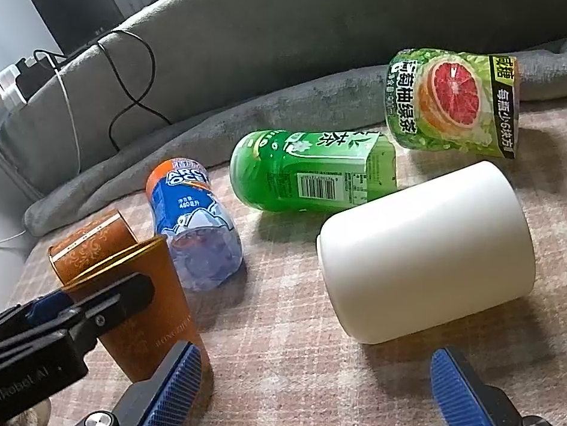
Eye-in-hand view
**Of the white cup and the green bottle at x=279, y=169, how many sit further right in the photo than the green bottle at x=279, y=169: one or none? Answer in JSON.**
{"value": "one"}

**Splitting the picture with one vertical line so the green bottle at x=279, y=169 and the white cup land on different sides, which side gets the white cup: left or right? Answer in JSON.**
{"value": "right"}

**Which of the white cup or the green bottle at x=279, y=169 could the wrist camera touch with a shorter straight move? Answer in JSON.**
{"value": "the white cup"}

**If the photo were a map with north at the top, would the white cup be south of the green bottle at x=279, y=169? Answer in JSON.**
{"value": "yes"}

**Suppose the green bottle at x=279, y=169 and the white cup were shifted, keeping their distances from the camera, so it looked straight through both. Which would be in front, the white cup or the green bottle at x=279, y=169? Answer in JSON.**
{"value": "the white cup"}

